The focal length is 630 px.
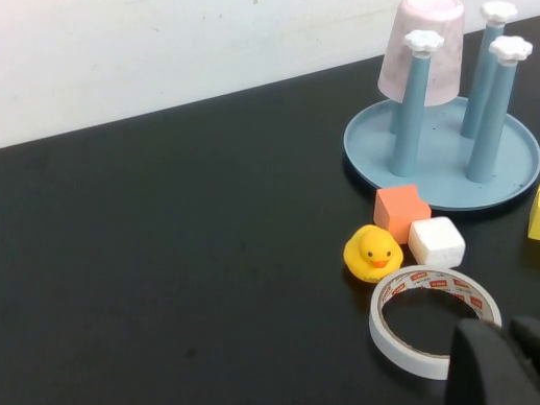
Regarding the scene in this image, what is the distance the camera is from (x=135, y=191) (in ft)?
1.969

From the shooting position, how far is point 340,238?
0.555m

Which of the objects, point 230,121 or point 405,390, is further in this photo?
point 230,121

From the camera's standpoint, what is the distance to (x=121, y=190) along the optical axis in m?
0.601

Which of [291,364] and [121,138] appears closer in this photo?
[291,364]

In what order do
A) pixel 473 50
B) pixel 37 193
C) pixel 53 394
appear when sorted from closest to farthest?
1. pixel 53 394
2. pixel 37 193
3. pixel 473 50

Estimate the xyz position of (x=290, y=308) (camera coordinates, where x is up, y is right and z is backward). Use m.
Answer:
(-0.082, 0.016, -0.493)

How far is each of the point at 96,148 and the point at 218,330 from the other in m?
0.272

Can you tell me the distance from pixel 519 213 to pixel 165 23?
15.69 inches

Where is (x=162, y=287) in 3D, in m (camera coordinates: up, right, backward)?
(-0.068, -0.086, -0.507)

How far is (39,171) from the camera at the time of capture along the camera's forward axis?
2.031 ft

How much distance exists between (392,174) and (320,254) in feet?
0.451

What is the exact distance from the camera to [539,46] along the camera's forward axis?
0.848 meters

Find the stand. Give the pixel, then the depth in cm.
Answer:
[442, 150], 66.3 cm

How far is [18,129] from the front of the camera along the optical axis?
2.133ft

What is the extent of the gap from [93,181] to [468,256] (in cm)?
35.1

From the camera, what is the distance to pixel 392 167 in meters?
0.629

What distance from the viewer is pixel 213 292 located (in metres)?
0.503
